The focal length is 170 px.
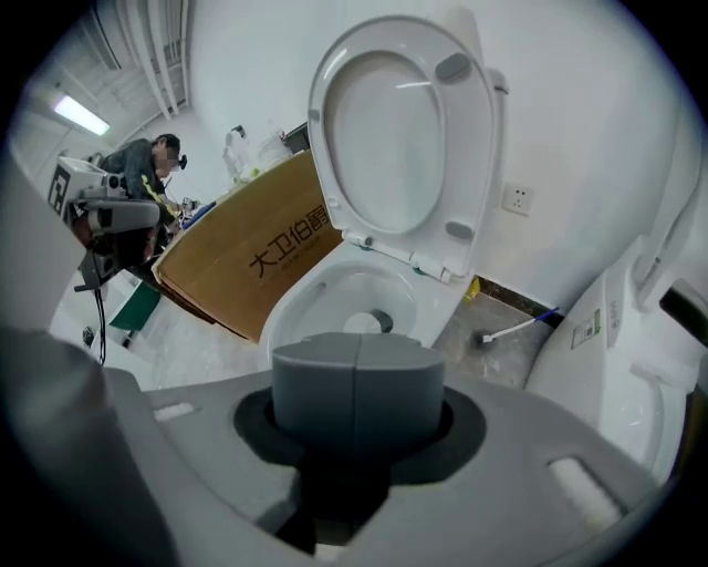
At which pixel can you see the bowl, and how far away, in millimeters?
(332,298), 501 millimeters

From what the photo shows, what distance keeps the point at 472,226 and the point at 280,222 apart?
546 millimetres

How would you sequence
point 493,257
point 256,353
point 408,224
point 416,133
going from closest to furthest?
point 416,133 → point 408,224 → point 493,257 → point 256,353

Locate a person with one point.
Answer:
[145, 165]

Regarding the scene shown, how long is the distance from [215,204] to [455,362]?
1218 millimetres

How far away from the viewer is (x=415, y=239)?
0.298 m

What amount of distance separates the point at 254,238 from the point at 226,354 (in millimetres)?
876

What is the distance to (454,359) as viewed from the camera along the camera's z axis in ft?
1.781

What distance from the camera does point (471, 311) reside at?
2.062ft

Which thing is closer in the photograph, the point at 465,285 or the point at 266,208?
the point at 465,285

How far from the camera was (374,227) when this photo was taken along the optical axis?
34.4 cm

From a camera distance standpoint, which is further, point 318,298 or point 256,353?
point 256,353

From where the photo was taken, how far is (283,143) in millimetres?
462

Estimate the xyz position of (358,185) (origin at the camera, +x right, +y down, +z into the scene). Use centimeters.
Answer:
(0.3, -19.7, 32.3)

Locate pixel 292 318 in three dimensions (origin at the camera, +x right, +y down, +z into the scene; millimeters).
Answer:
(-176, 105, 426)

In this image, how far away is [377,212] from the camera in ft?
1.102

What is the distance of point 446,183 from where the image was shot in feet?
0.609

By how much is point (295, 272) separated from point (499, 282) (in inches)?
32.37

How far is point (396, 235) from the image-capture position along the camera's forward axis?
0.308 metres
